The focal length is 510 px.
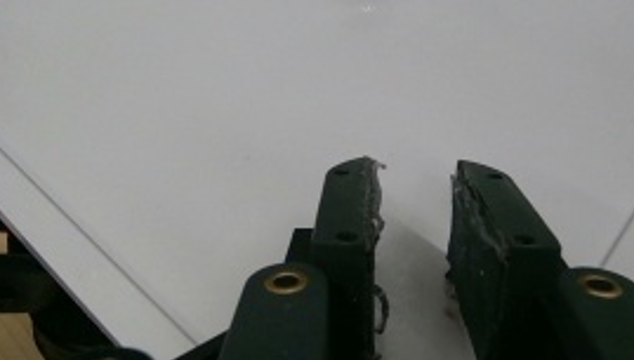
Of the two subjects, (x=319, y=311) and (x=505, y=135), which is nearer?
(x=319, y=311)

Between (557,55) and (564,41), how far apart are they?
11 millimetres

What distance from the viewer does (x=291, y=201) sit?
0.157m

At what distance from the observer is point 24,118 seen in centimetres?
18.8

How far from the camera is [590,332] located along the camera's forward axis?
0.206 feet

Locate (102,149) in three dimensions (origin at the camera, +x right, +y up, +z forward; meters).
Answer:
(-0.070, 0.010, 0.176)

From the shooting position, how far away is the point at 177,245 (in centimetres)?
14.7

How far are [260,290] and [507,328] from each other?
40 mm

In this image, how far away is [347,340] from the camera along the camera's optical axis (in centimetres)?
7.9

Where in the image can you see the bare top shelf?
(345,60)

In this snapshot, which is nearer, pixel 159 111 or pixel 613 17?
pixel 159 111

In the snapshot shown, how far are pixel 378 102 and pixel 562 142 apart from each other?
0.065m

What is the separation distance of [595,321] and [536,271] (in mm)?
12

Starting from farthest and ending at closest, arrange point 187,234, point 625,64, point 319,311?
point 625,64 > point 187,234 > point 319,311

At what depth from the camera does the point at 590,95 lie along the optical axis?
0.582 ft

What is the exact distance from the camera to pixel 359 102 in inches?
7.37

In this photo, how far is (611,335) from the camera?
0.062 m

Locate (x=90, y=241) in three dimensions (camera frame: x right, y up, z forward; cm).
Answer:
(-6.2, -1.7, 14.7)
